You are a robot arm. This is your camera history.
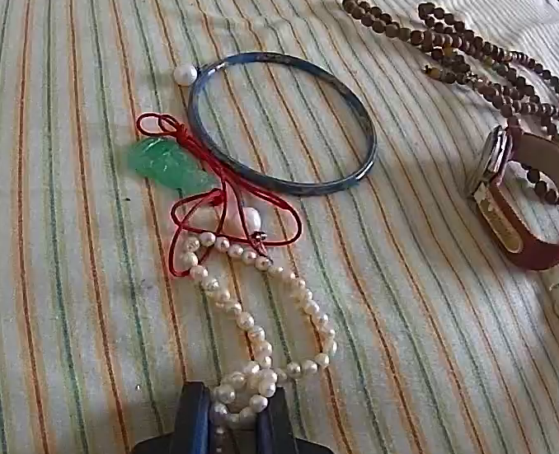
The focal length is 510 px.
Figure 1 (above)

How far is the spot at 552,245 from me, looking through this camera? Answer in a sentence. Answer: I'd estimate 16.6 cm.
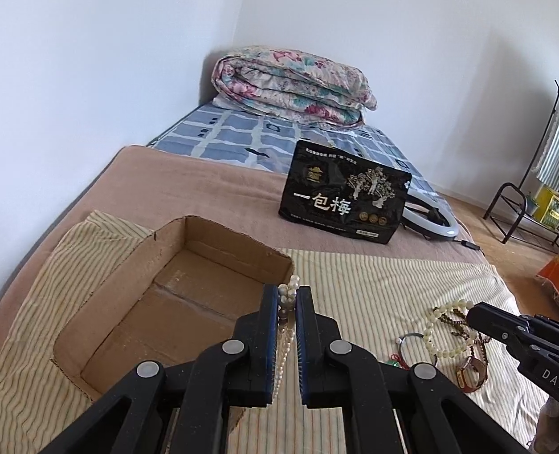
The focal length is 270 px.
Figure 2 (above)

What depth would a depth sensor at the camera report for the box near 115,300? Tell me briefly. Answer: About 25.5 cm from the camera.
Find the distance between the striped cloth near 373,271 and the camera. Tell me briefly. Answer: 45.1 cm.
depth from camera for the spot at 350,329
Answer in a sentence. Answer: I'd say 34.5 cm.
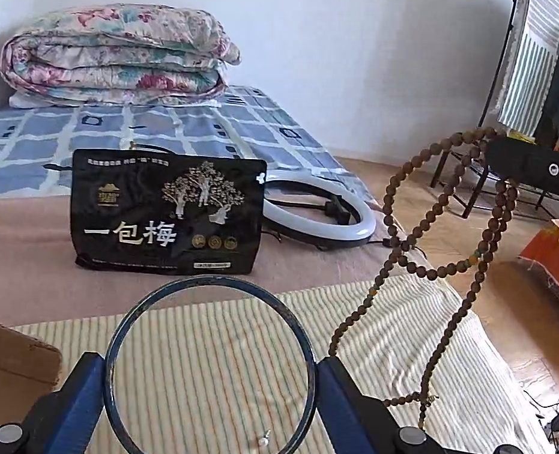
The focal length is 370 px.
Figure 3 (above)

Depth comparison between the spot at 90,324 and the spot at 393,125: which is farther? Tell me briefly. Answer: The spot at 393,125, I'd say.
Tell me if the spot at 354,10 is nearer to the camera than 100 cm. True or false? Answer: False
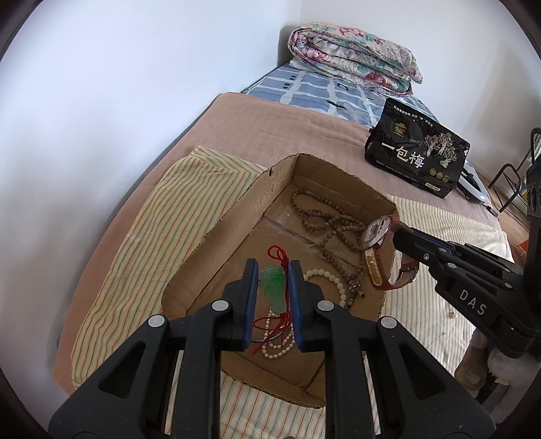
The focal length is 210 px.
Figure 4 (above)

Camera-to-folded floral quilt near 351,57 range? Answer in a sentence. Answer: I'd say 78.4 cm.
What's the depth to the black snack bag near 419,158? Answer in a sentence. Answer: That's 35.2 cm.
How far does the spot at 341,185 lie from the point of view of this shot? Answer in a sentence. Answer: It's about 27.9 cm away.
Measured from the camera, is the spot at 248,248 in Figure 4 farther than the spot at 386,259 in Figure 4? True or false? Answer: True
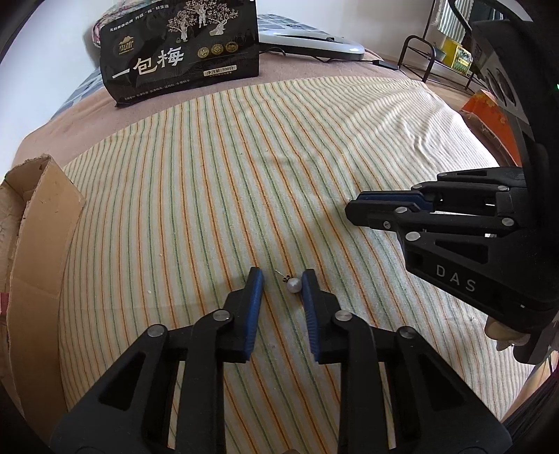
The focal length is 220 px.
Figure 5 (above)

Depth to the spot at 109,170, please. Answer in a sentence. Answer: I'd say 16.1 cm.
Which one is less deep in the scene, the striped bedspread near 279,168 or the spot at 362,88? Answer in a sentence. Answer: It's the striped bedspread near 279,168.
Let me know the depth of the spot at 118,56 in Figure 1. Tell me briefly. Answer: Close to 17.7 cm.
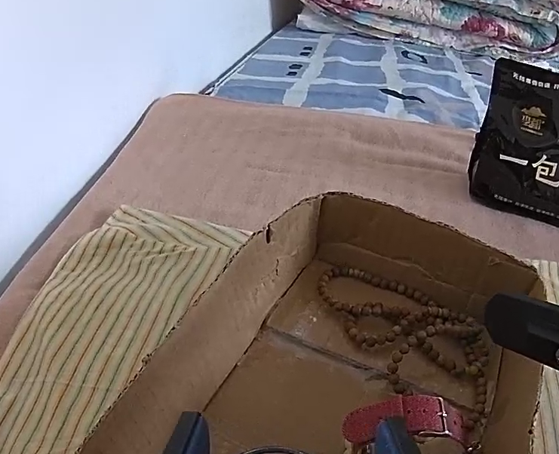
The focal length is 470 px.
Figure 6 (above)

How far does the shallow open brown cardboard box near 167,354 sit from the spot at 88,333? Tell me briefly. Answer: About 10.8 cm apart.
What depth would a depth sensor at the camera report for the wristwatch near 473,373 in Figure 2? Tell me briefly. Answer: Looks like 30.5 cm.
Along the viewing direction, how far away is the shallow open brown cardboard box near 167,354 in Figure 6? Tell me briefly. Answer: About 21.3 cm.
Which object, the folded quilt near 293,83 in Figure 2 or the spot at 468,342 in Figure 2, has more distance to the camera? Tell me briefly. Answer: Probably the folded quilt near 293,83 in Figure 2.
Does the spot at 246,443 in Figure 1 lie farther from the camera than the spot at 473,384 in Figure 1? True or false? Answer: False
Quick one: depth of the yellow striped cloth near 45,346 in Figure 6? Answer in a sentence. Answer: That's 27.9 cm.
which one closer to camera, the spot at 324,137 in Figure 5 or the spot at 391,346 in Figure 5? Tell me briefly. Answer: The spot at 391,346 in Figure 5.
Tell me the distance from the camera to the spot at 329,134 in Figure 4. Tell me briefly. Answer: 45.4 cm.
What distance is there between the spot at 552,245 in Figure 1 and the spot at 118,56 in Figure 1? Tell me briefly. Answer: ~17.3 cm
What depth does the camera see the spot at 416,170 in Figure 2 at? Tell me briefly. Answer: Approximately 109.5 cm.
